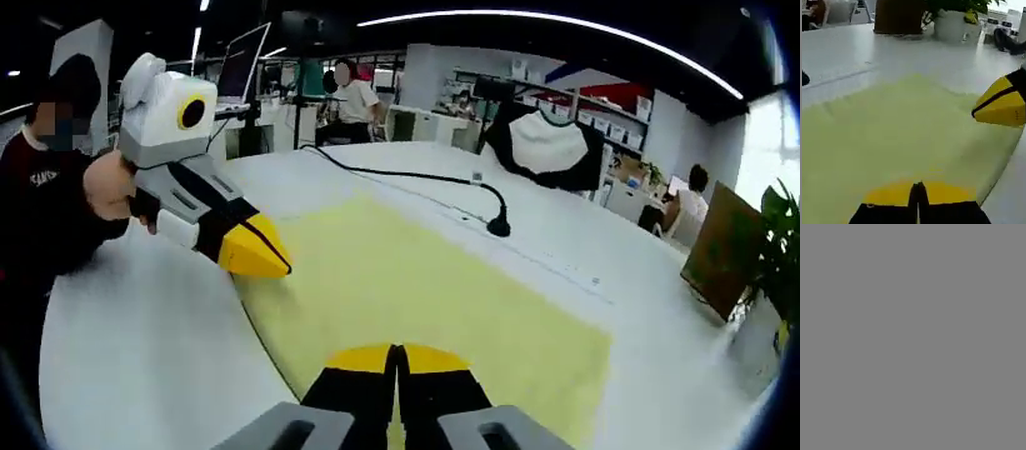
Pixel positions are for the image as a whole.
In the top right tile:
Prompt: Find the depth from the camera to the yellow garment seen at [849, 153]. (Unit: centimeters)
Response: Roughly 19.4 cm.

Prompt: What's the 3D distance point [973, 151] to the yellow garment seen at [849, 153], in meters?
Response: Roughly 0.129 m.

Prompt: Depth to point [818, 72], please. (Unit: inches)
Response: Roughly 14.8 in.

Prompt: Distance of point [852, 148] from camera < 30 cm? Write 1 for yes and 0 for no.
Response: 1

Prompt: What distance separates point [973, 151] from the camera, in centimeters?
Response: Roughly 21.4 cm.

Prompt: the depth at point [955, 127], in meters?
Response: Roughly 0.247 m.

